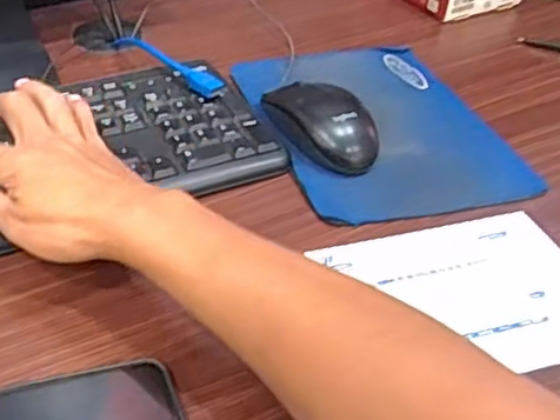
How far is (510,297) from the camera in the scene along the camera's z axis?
482 millimetres

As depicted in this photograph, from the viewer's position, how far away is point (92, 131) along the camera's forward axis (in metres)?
0.47

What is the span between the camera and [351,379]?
0.32 metres

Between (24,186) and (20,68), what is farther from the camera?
(20,68)

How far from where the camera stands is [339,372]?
0.33 meters

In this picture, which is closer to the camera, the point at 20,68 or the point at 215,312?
the point at 215,312

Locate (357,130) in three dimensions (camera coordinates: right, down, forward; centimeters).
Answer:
(5.3, -6.1, 54.8)

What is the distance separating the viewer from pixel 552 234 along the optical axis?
1.718 ft

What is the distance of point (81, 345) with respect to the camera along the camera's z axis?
40.3 centimetres

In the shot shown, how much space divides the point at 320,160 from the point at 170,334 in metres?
0.19

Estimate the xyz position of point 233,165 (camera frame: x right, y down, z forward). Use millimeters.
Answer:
(-35, -32, 515)

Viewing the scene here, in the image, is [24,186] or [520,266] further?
[520,266]

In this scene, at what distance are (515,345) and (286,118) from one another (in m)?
0.21

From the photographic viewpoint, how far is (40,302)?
42.6 centimetres

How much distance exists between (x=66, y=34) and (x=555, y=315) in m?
0.46

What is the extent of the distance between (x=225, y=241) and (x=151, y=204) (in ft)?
0.16

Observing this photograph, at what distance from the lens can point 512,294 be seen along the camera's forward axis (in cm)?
48.3

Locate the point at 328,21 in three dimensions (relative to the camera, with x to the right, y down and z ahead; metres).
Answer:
(0.052, -0.215, 0.819)

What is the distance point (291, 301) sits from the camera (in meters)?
0.34

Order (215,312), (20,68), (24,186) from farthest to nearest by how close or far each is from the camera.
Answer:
(20,68) → (24,186) → (215,312)

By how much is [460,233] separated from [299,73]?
8.01 inches

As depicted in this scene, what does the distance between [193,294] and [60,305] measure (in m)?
0.11

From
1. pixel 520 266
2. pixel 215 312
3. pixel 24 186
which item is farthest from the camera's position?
pixel 520 266
